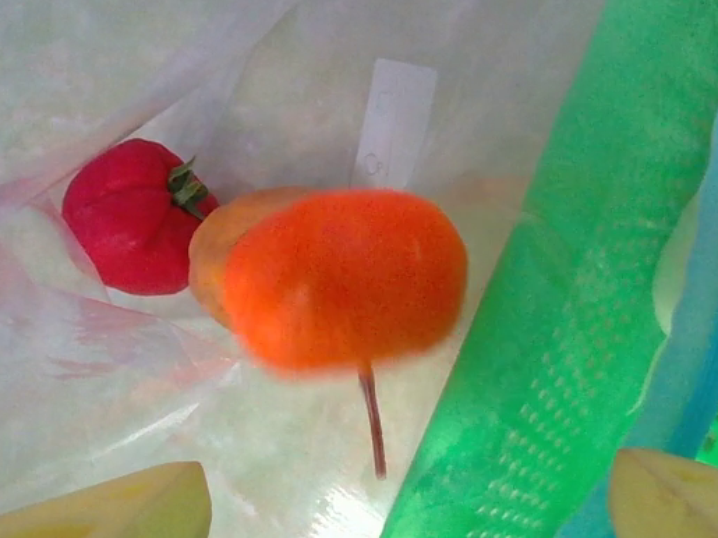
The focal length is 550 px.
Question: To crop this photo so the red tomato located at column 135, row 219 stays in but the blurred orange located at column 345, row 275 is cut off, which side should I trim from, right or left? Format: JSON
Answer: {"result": "right"}

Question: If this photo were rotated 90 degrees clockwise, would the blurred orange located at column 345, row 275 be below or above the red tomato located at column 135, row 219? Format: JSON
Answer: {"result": "below"}

